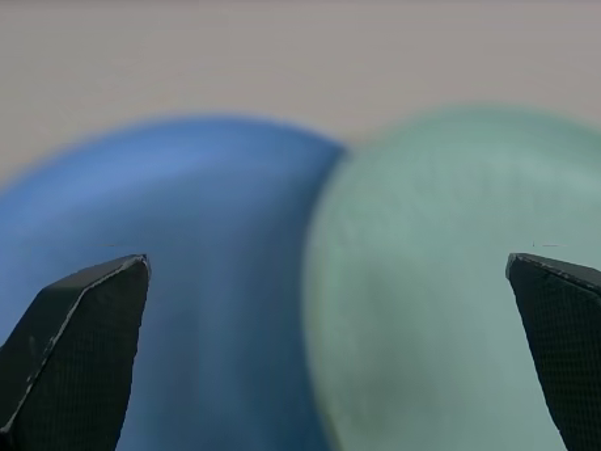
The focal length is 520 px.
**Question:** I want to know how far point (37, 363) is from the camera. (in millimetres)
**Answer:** 62 millimetres

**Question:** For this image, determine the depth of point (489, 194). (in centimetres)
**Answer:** 22.8 centimetres

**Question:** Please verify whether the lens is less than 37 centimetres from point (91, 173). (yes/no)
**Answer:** yes

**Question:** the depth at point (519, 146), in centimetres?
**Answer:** 24.9 centimetres

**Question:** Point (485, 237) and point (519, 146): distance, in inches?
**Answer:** 2.6 inches

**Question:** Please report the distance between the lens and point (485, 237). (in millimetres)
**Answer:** 211 millimetres

